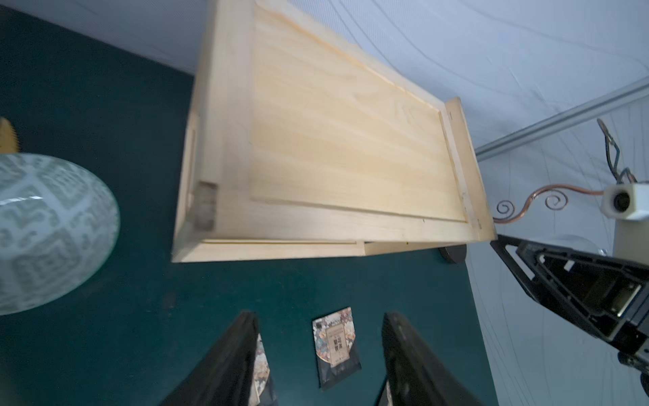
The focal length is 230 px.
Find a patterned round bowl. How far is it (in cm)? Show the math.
Location: (55, 252)
Endpoints: (59, 159), (59, 297)
Span in pixels = 297 - 159 = 138 px
Physical span ≈ 11.0 cm
Distance from the camera = focal length * physical span / span in pixels = 230 * 11.0 / 138 = 18.3 cm
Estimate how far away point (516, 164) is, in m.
0.61
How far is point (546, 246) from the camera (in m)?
0.24
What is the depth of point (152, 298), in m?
0.25
